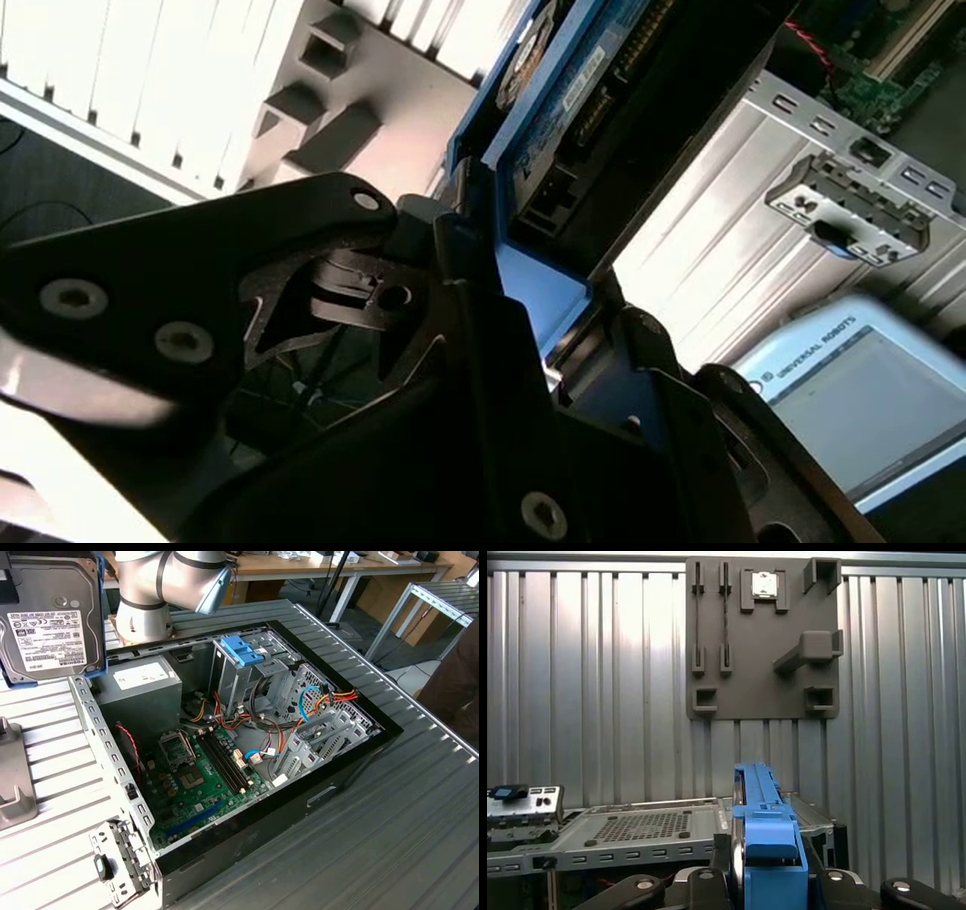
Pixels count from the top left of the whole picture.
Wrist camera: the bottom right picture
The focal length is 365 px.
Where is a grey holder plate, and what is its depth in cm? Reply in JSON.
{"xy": [762, 637], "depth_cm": 48.7}
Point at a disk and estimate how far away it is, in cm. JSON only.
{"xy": [764, 838], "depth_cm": 10.9}
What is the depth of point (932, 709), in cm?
51.3
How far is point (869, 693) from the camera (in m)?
0.51
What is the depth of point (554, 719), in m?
0.47
